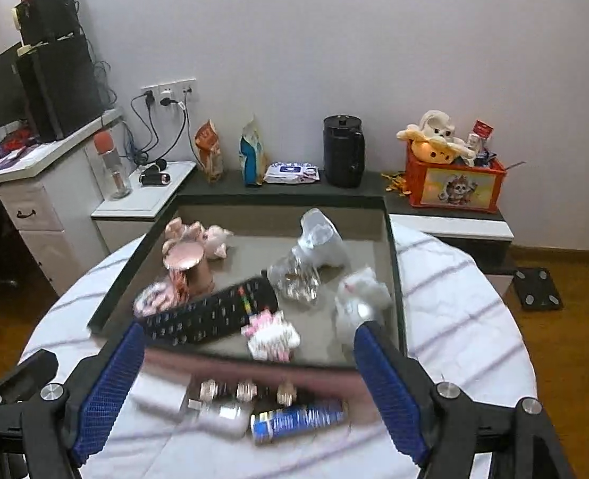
**Question:** is pixel (386, 351) further away than 6 cm from cam
(yes/no)
**Answer:** Yes

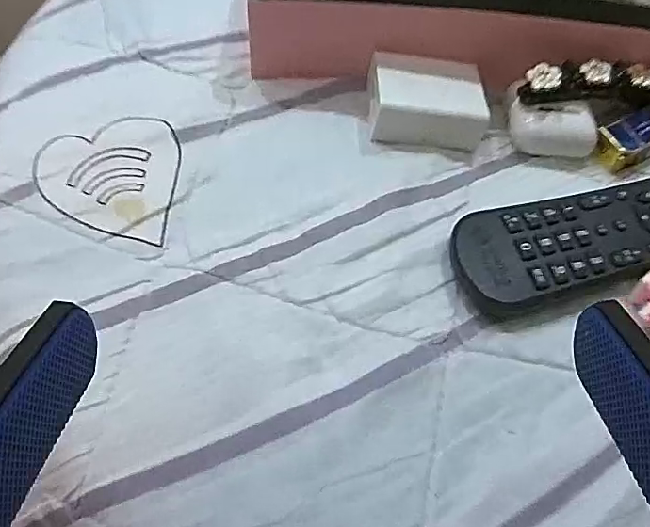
**Question:** is the pink tray near (495, 48) further away than 40 cm from cam
(yes/no)
**Answer:** No

